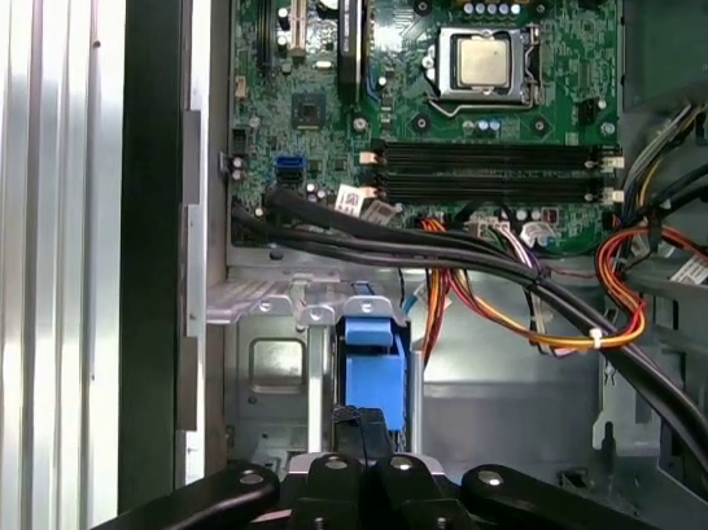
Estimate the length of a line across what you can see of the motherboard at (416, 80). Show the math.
True span ≈ 24.7 cm
Edges: (232, 80), (619, 80)
Span in pixels = 619 - 232 = 387 px
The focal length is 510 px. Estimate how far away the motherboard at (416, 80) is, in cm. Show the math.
Depth = focal length × true span / span in pixels = 510 × 24.7 / 387 = 32.6 cm
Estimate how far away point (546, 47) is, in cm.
32.7
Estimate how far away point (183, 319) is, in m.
0.171
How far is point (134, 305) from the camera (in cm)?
16.6
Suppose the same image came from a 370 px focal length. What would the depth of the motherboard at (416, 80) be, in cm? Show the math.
Depth = focal length × true span / span in pixels = 370 × 24.7 / 387 = 23.6 cm
